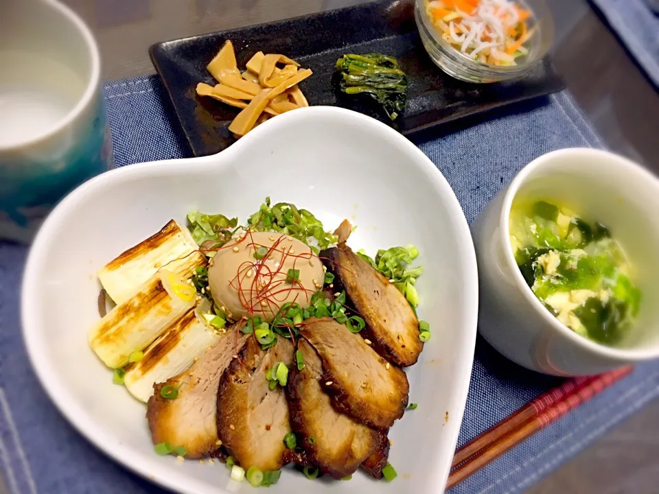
How far from the camera would you say the sliced char siu pork seen at (375, 302) is in m? Roughly is fine. Return JSON.
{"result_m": 0.30}

I'd like to know which is nearer the camera: the spot at pixel (615, 75) or the wooden chopsticks seen at (527, 422). Return JSON.
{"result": "wooden chopsticks seen at (527, 422)"}

Estimate depth: the charred leek segment seen at (141, 318). Use m. Roughly is fine. Return JSON.
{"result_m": 0.27}

Please give distance of the wooden chopsticks seen at (527, 422) from the sliced char siu pork seen at (375, 302). Use m. Roughly is fine. Return JSON.
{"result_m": 0.09}

